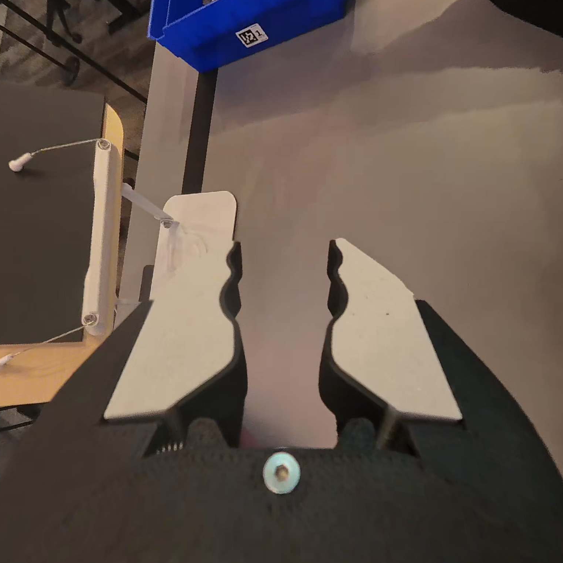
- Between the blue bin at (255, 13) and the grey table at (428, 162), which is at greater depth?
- I'd go with the blue bin.
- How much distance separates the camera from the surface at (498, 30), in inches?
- About 11.6 in from the camera.
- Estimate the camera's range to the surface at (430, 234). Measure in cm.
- Around 31.2 cm.
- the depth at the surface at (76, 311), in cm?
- 30.4 cm.
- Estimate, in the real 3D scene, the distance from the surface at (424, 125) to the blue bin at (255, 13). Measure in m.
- Just about 0.274 m.
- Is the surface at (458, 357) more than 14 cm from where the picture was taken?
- No
